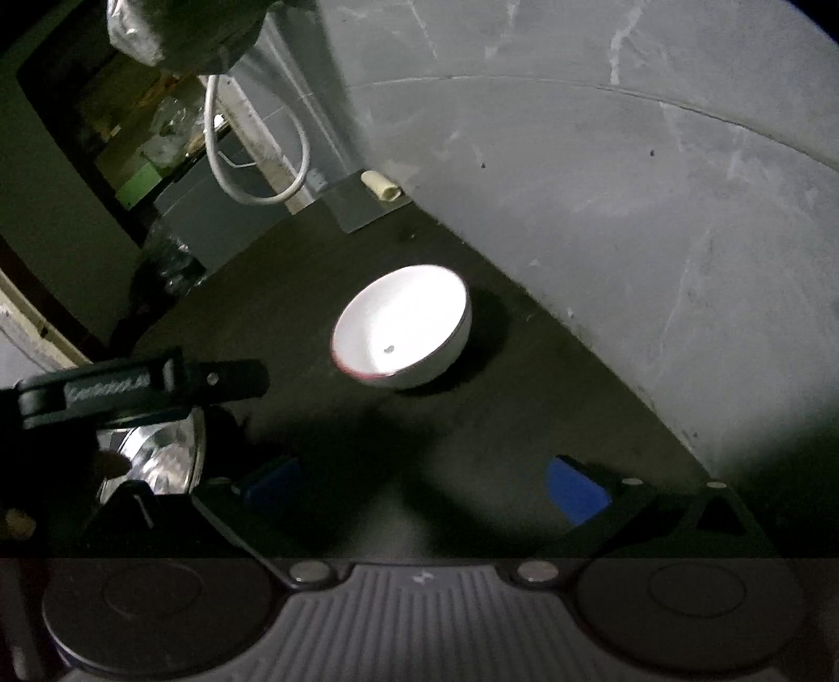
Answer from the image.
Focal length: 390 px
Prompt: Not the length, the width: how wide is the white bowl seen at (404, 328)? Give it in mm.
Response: 86 mm

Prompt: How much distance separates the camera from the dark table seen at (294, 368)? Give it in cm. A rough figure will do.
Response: 30 cm

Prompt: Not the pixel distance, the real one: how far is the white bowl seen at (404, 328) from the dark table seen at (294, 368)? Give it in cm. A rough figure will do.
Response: 11 cm

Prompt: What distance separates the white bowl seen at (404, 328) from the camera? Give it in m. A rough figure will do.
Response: 0.25 m

